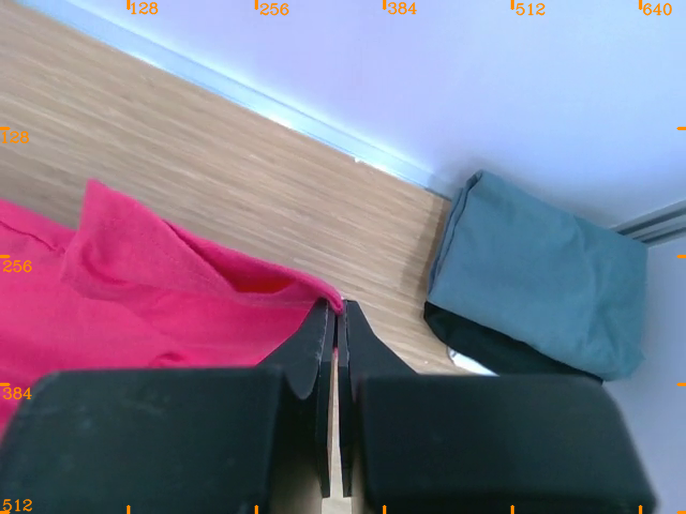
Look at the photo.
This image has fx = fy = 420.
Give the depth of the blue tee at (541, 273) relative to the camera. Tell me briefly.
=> Approximately 46.0 cm.
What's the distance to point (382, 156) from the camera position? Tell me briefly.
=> Around 54.3 cm.
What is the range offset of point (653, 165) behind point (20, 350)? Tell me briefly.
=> Point (653, 165) sits 12.2 cm further back.
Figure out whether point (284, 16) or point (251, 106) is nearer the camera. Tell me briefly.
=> The closer one is point (284, 16).
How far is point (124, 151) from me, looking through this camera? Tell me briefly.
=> Looks like 43.5 cm.
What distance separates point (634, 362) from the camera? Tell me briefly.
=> About 44.5 cm from the camera.
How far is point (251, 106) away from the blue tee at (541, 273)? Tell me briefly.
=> I'd say 38.6 cm.
